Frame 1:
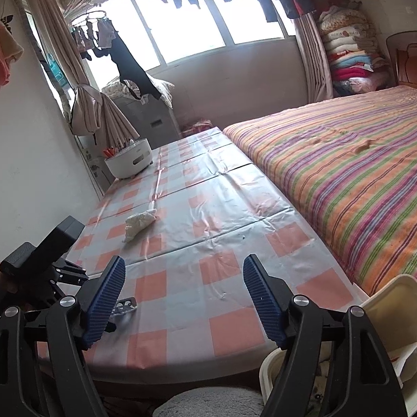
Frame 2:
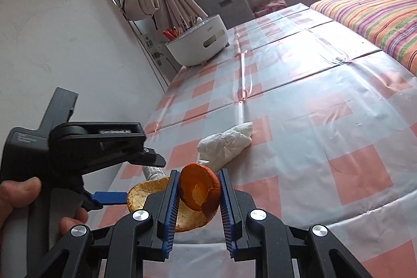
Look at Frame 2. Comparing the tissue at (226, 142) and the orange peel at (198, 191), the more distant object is the tissue.
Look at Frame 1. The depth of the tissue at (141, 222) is 45.6 cm.
